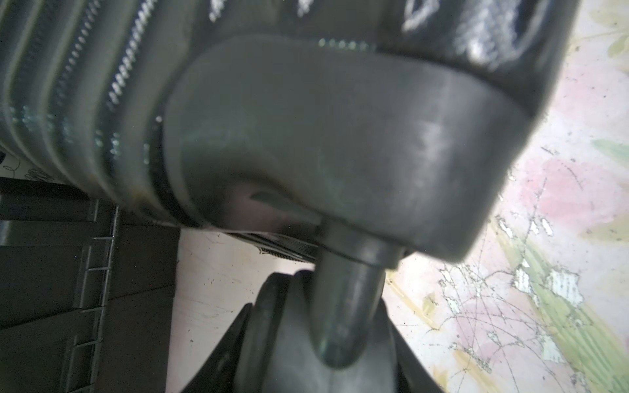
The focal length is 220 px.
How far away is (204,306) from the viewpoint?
0.28 meters

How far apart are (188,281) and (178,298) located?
0.97 inches

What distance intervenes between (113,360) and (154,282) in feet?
0.23

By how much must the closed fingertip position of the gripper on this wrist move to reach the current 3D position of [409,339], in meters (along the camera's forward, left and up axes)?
(0.122, -0.096, -0.085)

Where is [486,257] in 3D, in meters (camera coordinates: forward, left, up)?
(0.210, -0.167, -0.059)

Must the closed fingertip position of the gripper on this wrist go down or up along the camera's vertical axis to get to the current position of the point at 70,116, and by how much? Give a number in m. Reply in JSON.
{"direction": "up", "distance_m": 0.068}

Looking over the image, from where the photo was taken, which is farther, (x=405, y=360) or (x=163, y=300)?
(x=163, y=300)

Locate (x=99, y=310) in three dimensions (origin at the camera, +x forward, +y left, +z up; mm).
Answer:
(193, 186, -97)

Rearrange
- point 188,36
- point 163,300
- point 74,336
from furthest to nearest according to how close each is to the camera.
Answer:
point 163,300
point 74,336
point 188,36

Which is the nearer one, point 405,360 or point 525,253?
point 405,360

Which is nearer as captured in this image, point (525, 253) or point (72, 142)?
point (72, 142)

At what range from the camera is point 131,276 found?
22.5cm

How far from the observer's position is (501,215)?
8.37 inches

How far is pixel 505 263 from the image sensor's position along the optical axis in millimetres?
206

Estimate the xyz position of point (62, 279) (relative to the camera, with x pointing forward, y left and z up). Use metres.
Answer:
(0.170, 0.193, -0.063)

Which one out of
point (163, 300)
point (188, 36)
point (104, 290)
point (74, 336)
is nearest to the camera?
point (188, 36)

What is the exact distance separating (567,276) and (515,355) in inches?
3.12

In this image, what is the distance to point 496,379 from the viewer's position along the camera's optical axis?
0.19 m

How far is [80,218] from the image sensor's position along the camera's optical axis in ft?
0.60

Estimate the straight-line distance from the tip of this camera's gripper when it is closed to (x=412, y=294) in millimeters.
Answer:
169

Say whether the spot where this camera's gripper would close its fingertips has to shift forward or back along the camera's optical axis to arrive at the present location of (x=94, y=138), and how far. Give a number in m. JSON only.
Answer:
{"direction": "back", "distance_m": 0.039}

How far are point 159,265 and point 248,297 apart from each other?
0.365ft

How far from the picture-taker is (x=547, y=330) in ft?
0.62

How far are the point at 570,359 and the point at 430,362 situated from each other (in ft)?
0.36

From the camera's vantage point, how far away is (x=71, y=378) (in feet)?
0.57

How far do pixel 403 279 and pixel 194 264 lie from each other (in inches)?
10.38

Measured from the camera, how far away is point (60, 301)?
169 millimetres
